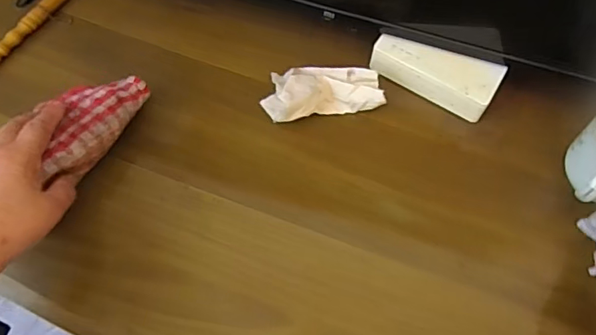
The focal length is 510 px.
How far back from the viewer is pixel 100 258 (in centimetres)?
45.6

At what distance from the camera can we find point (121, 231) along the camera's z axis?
0.47m

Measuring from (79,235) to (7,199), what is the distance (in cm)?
9.0

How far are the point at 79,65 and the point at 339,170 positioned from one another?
306mm

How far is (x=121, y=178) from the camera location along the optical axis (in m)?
0.48

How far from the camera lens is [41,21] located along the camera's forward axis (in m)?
0.56

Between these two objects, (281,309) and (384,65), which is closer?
(281,309)

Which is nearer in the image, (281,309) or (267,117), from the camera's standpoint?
(281,309)

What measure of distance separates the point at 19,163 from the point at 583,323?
18.87 inches

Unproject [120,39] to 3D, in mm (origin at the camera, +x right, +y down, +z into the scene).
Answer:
(-197, -143, 569)

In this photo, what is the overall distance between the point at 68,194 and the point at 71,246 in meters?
0.05

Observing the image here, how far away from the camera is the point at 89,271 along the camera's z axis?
0.45 meters

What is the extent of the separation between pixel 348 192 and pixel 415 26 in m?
0.19

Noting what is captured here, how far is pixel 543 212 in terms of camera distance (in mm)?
490

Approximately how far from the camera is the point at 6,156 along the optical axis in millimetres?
400

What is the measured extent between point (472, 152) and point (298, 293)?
0.740 feet

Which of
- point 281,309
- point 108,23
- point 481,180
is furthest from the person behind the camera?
point 108,23

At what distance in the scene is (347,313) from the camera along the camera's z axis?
0.44m

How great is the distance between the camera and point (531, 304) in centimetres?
45.9

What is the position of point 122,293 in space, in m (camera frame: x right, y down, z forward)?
(-0.146, 0.105, 0.445)

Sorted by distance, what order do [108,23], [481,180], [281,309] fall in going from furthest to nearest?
1. [108,23]
2. [481,180]
3. [281,309]

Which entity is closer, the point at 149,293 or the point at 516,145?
the point at 149,293

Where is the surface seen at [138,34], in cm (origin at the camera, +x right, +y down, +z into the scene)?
(-17.7, -14.9, 56.9)
